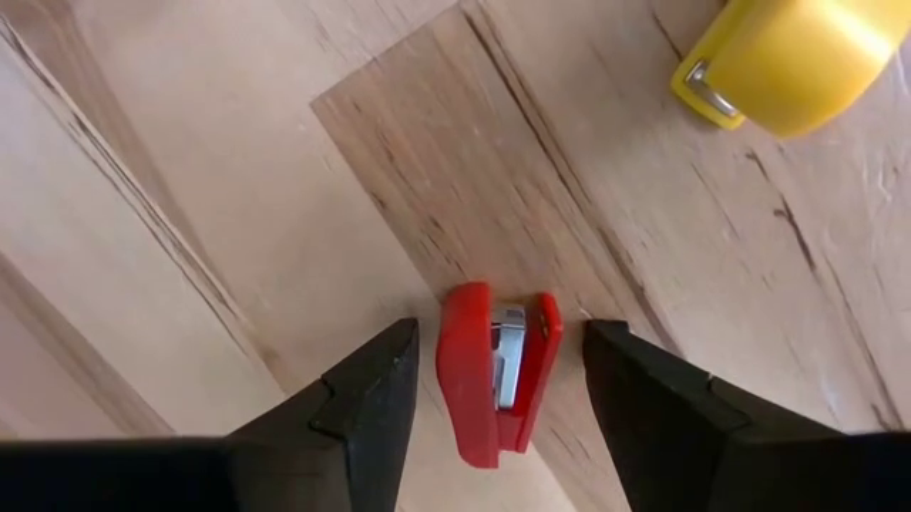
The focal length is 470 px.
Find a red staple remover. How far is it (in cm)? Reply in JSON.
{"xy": [498, 347], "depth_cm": 10.0}
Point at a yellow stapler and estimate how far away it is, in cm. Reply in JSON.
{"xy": [789, 57], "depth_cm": 6.6}
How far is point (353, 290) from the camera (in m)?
0.108
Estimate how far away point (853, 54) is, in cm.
6.5
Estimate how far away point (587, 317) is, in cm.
10.8
